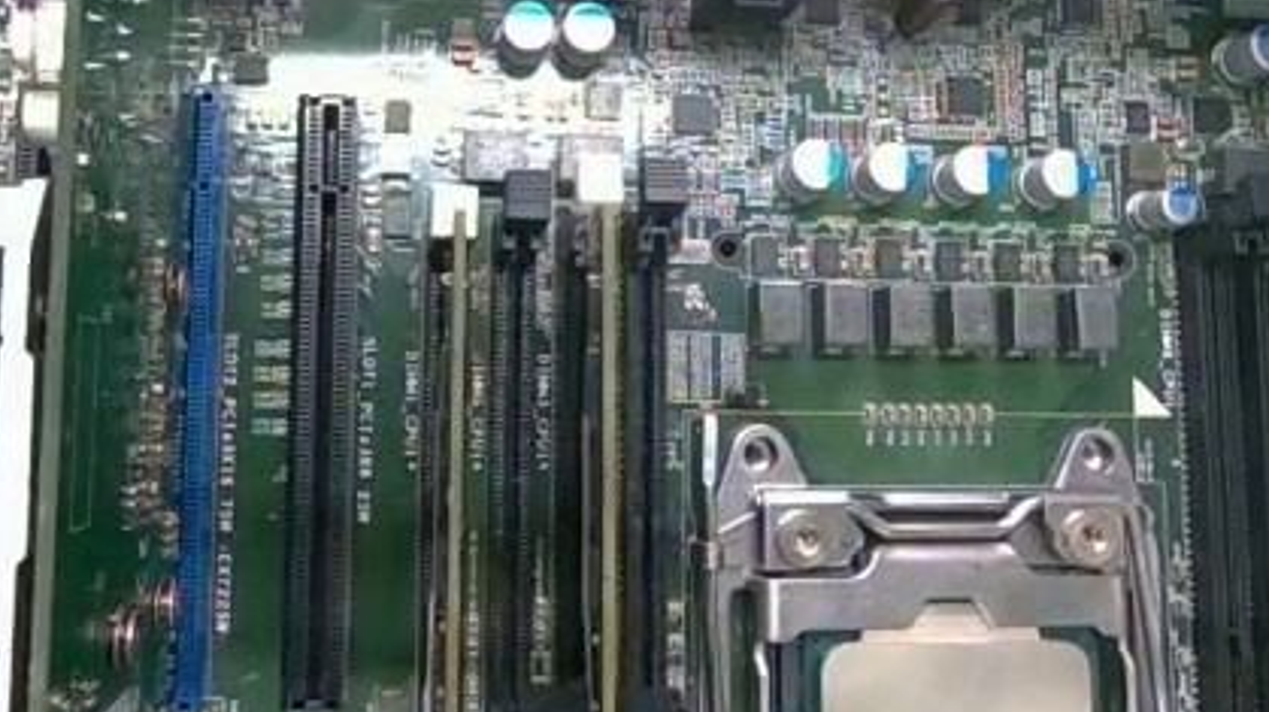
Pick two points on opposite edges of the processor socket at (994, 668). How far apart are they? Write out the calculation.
Physical span ≈ 7.3 cm
Endpoints: (707, 664), (1171, 672)
Apparent span = sqrt((1171 - 707)^2 + (672 - 664)^2) = 464 px
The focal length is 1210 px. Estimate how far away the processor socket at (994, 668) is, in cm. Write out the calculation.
Depth = focal length * physical span / apparent span = 1210 * 7.3 / 464 = 19.0 cm
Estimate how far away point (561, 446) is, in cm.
18.4
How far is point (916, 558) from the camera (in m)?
0.183
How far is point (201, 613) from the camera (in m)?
0.173
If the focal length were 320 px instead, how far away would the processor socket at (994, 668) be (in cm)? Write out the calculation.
Depth = focal length * physical span / apparent span = 320 * 7.3 / 464 = 5.0 cm
